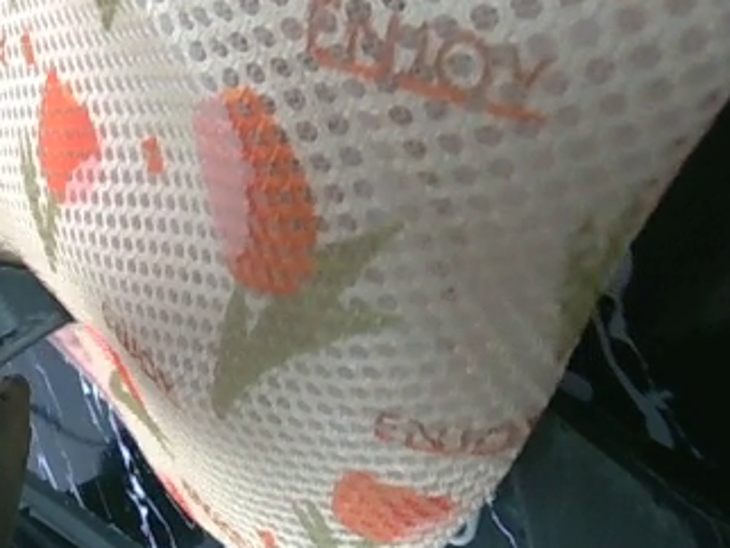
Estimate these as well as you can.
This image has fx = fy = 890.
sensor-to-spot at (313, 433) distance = 12.6 centimetres
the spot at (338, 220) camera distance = 10.6 centimetres
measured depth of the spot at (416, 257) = 10.4 centimetres
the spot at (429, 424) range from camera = 11.7 centimetres
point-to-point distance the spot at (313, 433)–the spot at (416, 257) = 3.5 centimetres
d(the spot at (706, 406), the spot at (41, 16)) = 11.1 centimetres
